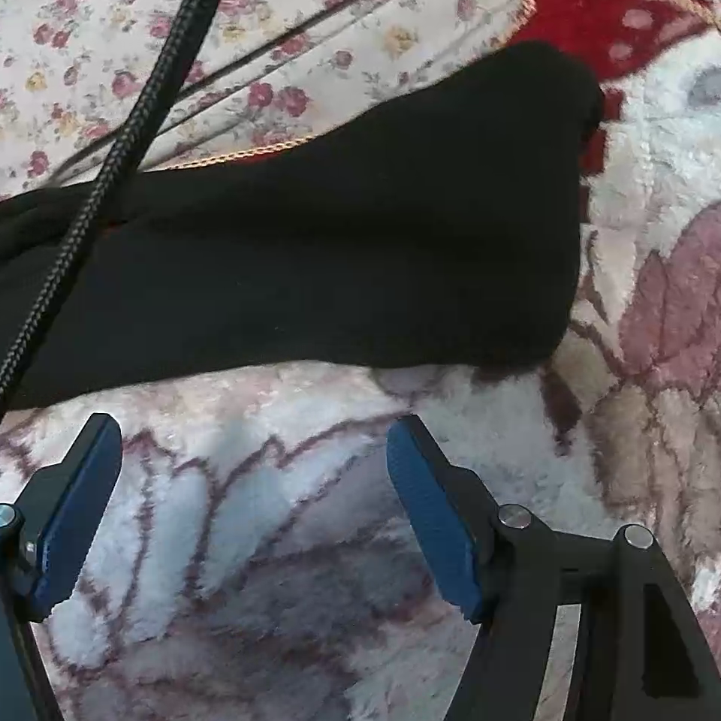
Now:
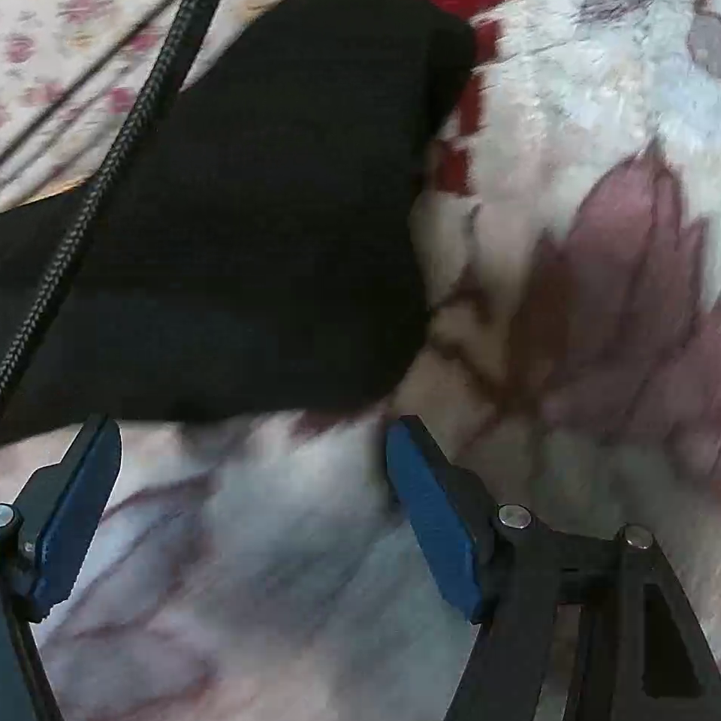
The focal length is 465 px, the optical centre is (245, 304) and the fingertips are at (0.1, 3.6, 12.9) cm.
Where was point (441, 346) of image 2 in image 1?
[578, 327]
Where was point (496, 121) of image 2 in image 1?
[615, 167]
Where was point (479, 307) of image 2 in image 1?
[597, 306]
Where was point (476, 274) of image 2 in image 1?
[593, 282]
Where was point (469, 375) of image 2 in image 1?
[599, 351]
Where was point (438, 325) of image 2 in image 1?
[573, 313]
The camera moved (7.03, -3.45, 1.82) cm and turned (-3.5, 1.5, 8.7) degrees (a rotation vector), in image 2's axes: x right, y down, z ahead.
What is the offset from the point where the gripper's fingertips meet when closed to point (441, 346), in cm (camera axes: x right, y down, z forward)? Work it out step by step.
Match in image 1: (578, 327)
Lens distortion: too large to triangulate
Depth: about 14.4 cm
Right of the camera: about 6.5 cm
Down from the camera: about 1.4 cm
Offset = (right, down, depth) - fingertips = (6.5, 1.4, 14.4) - (0.1, 3.6, 12.9) = (6.4, -2.2, 1.5) cm
Between the fingers? no
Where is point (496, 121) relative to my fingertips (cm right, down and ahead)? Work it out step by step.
Match in image 1: (615, 167)
Lens distortion: too large to triangulate
Depth: about 15.0 cm
Right of the camera: about 9.7 cm
Down from the camera: about -7.0 cm
Offset = (right, down, depth) - fingertips = (9.7, -7.0, 15.0) - (0.1, 3.6, 12.9) = (9.6, -10.6, 2.1) cm
Between the fingers? no
